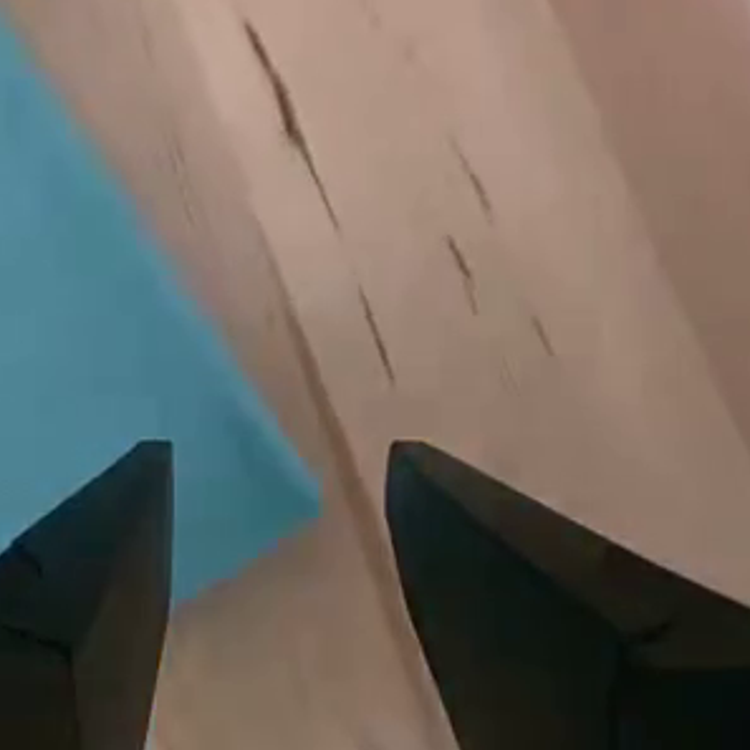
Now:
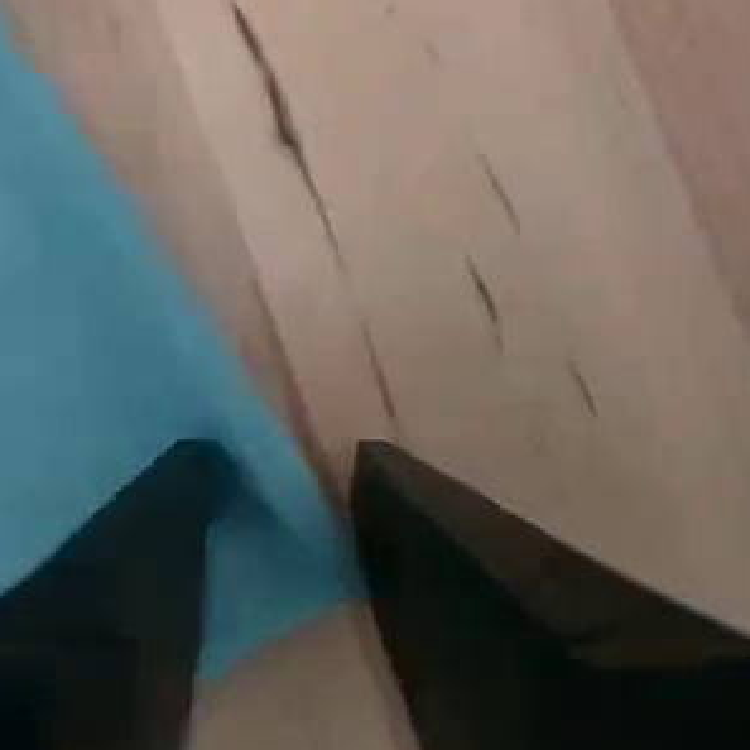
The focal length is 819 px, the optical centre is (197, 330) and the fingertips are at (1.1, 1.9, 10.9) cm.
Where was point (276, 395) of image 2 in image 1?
[293, 354]
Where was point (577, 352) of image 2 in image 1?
[540, 313]
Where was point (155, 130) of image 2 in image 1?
[183, 124]
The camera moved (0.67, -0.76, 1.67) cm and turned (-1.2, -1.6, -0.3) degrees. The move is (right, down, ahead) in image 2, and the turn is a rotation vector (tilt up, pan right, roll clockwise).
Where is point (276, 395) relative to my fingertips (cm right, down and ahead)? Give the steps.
Match in image 1: (293, 354)
Lens distortion: small
Corrected for the turn = (293, 354) rotated by (1.2, 1.6, 0.3) degrees = (316, 337)
Parallax in y = 337 - 395 = -58 px
Pixels from centre = 337 - 330 = 7 px
Depth = (focal length * move down - pixels from centre * move ahead) / parallax = (819 * (-0.76) - 7 * 1.67) / (-58) = (-622.44 - 11.69) / (-58) = -634.13 / (-58) = 10.9 cm
Right of the camera = (x - centre x) * depth / focal length = (276 - 197) * 10.9 / 819 = 1.1 cm
Down from the camera = (y - centre y) * depth / focal length = (395 - 330) * 10.9 / 819 = 0.9 cm
Offset = (right, down, depth) - fingertips = (1.1, 0.9, 10.9) - (1.1, 1.9, 10.9) = (0.0, -1.0, 0.0) cm
If I closed now, would that point be between the fingertips? yes
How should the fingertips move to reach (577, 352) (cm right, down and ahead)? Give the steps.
Match in image 1: (540, 313)
Lens distortion: small
Corrected for the turn = (540, 313) rotated by (1.2, 1.6, 0.3) degrees = (568, 297)
Parallax in y = 297 - 352 = -55 px
Pixels from centre = 297 - 330 = -33 px
Depth = (focal length * move down - pixels from centre * move ahead) / parallax = (819 * (-0.76) - (-33) * 1.67) / (-55) = (-622.44 - (-55.11)) / (-55) = -567.33 / (-55) = 10.3 cm
Right of the camera = (x - centre x) * depth / focal length = (577 - 197) * 10.3 / 819 = 4.8 cm
Down from the camera = (y - centre y) * depth / focal length = (352 - 330) * 10.3 / 819 = 0.3 cm
Offset = (right, down, depth) - fingertips = (4.8, 0.3, 10.3) - (1.1, 1.9, 10.9) = (3.7, -1.6, -0.6) cm
If I closed now, would that point be between the fingertips? maybe
